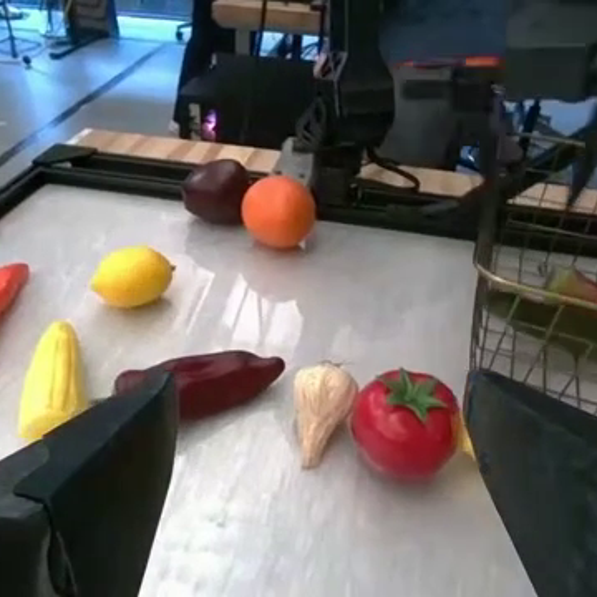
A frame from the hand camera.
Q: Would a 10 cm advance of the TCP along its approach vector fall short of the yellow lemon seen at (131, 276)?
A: Yep.
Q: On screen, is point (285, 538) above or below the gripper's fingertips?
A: Below.
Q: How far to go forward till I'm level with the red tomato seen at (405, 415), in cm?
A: 18.4 cm.
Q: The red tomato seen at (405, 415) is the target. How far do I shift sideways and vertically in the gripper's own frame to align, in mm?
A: 69 mm to the right, then 118 mm down.
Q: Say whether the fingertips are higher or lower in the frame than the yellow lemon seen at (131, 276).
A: Lower.
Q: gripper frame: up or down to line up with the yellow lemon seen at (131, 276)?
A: Down.
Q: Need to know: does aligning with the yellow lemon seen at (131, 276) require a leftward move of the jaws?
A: Yep.
